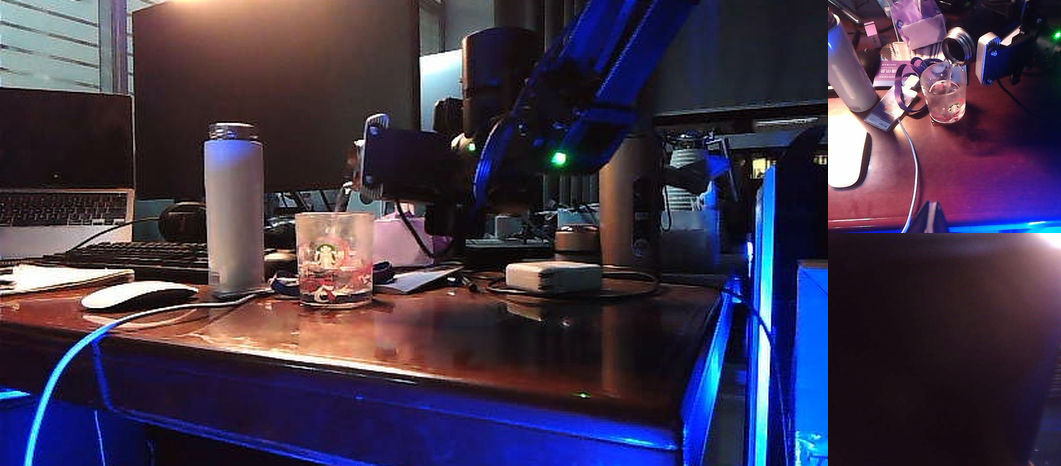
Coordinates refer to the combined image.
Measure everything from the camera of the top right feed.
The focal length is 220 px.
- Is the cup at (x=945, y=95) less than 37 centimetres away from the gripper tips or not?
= yes
